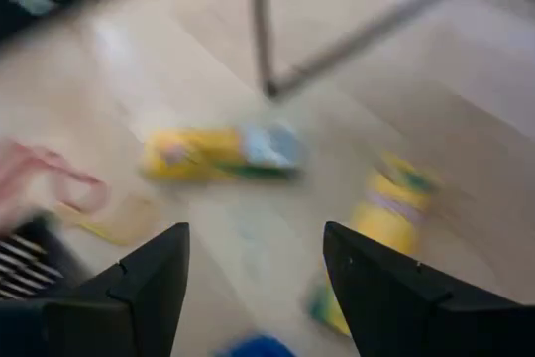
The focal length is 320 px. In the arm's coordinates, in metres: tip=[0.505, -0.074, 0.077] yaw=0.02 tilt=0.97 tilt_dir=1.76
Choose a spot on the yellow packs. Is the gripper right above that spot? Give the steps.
Yellow packs: pixel (222, 154)
Going straight down, the gripper lands at: (279, 289)
Gap right in the picture ≈ -0.025 m
Gap up in the picture ≈ 0.074 m
Picture right, in the arm's axes = (cos(yaw), sin(yaw)) = (cos(0.02), sin(0.02)) = (1.000, 0.020)
Picture up, in the arm's axes = (-sin(yaw), cos(yaw)) = (-0.020, 1.000)
Move = gap right × picture right + gap up × picture up = -0.025 × (1.000, 0.020) + 0.074 × (-0.020, 1.000) = (-0.026, 0.073) m
Goal = tip + move = (0.505, -0.074) + (-0.026, 0.073) = (0.479, -0.001) m
Distance to move = √((-0.026)² + 0.073²) = 0.077 m
Lined up (within 0.02 m)? 0.077 ≥ 0.02, so no
